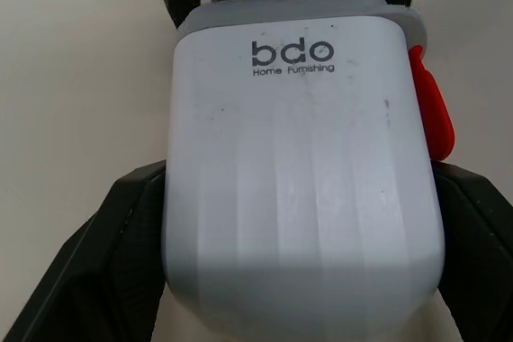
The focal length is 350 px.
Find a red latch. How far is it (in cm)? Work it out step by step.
Pixel: (431, 109)
Endpoints: (421, 47), (445, 158)
Span in the image = √((445 − 421)² + (158 − 47)²) = 114 px
True span ≈ 3.0 cm
Depth = focal length × true span ÷ span in the image = 350 × 3.0 ÷ 114 = 9.2 cm
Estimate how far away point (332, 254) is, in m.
0.06
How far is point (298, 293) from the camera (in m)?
0.06
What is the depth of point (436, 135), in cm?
8.8
